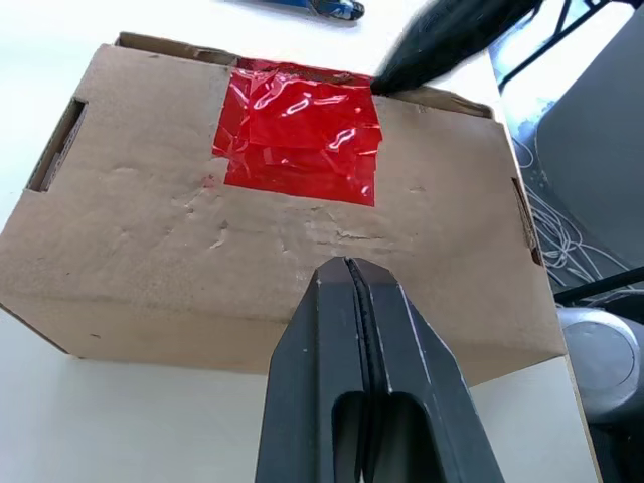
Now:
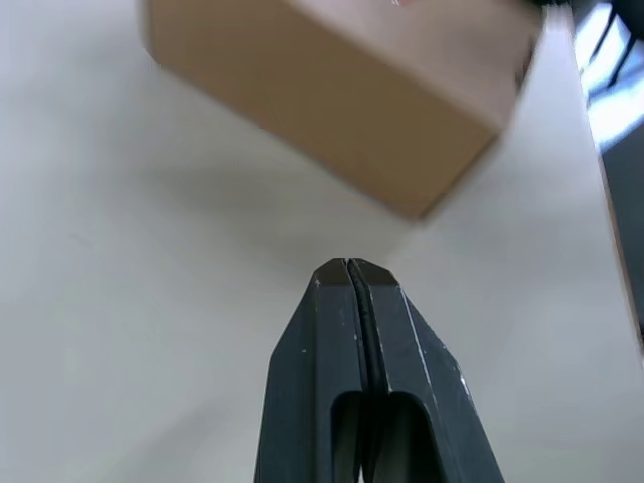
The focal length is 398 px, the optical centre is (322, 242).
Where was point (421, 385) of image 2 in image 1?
on the gripper
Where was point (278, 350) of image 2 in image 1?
on the gripper
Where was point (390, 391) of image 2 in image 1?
on the gripper
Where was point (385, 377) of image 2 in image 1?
on the gripper
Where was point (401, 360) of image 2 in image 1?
on the gripper
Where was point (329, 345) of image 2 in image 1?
on the gripper
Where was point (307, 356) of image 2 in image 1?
on the gripper
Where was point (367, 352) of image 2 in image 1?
on the gripper
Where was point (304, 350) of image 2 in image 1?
on the gripper
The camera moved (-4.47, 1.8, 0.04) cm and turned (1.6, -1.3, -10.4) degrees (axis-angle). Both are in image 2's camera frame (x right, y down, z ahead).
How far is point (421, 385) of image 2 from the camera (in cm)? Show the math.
In image 1: it moves with the camera, so can't triangulate
Depth ≈ 5.8 cm
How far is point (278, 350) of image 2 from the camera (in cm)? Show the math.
In image 1: it moves with the camera, so can't triangulate
Depth ≈ 6.6 cm
